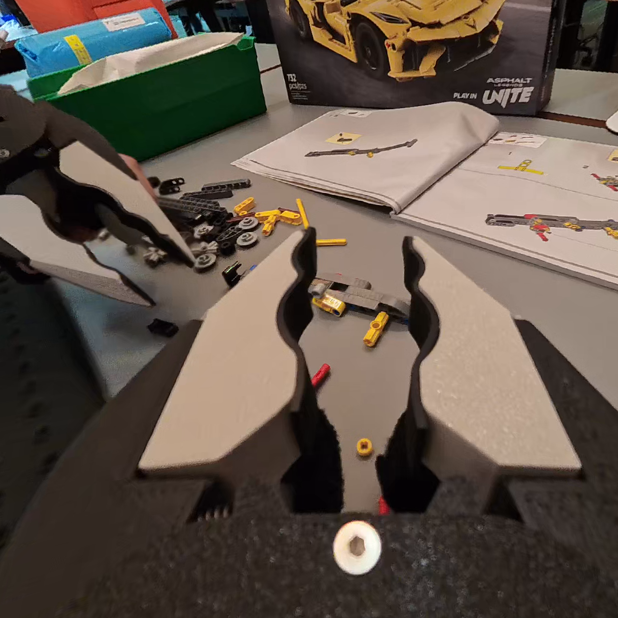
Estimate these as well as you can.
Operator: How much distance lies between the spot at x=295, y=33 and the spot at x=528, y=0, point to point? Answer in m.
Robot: Straight-line distance, the spot at x=295, y=33 to the spot at x=528, y=0: 0.32 meters.
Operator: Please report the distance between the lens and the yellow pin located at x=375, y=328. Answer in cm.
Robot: The yellow pin located at x=375, y=328 has a depth from the camera of 24 centimeters.
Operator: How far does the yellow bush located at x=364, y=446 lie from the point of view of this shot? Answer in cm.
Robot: The distance between the lens and the yellow bush located at x=364, y=446 is 20 centimeters.
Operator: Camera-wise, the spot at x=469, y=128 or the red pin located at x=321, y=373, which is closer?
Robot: Between the spot at x=469, y=128 and the red pin located at x=321, y=373, the one more in the foreground is the red pin located at x=321, y=373.
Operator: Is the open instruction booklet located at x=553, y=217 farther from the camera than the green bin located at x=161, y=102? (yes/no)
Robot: no
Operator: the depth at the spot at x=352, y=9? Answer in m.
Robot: Seen from the camera, the spot at x=352, y=9 lies at a depth of 0.46 meters.
